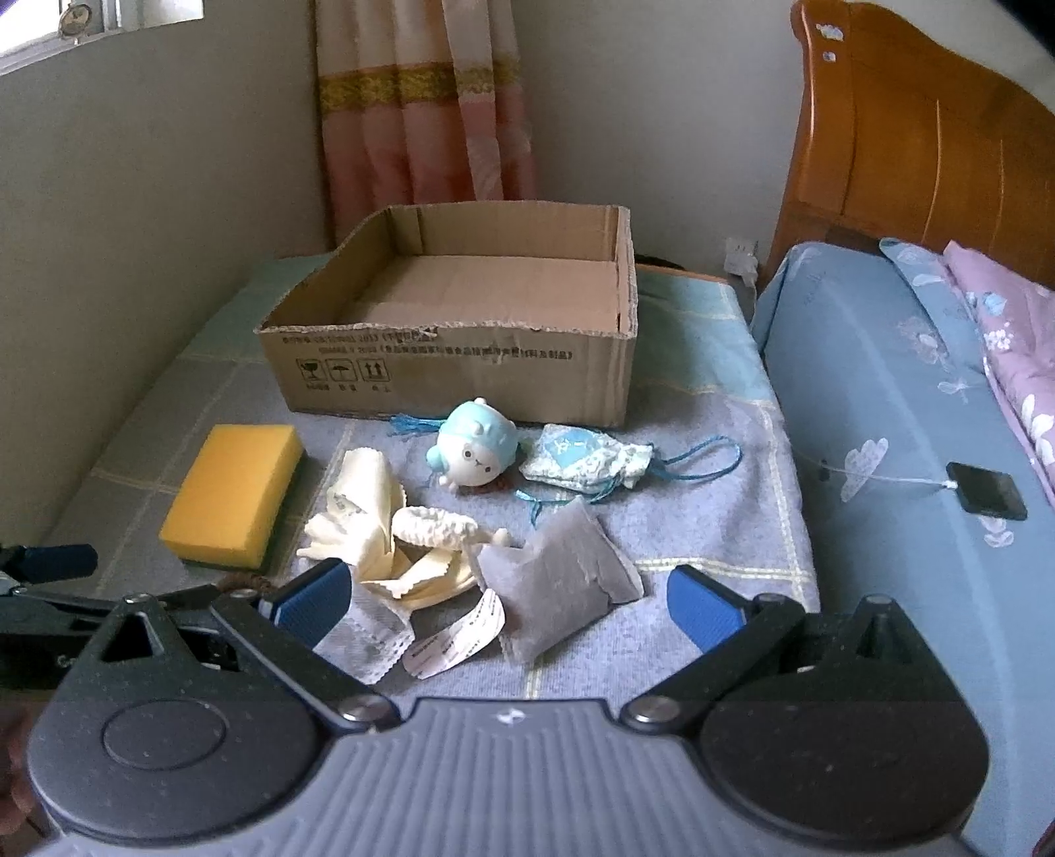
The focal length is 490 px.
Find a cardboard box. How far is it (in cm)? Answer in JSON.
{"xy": [511, 304], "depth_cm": 41.4}
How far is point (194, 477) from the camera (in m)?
0.270
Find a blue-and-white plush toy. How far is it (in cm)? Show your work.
Location: (478, 442)
Edge pixels: (442, 484), (502, 414)
Apparent span = sqrt((502 - 442)^2 + (484 - 414)^2) = 92 px
True span: about 5.4 cm
Distance from the camera = focal length * true span / apparent span = 490 * 5.4 / 92 = 28.8 cm
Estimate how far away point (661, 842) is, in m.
0.034
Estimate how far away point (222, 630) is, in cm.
7.3
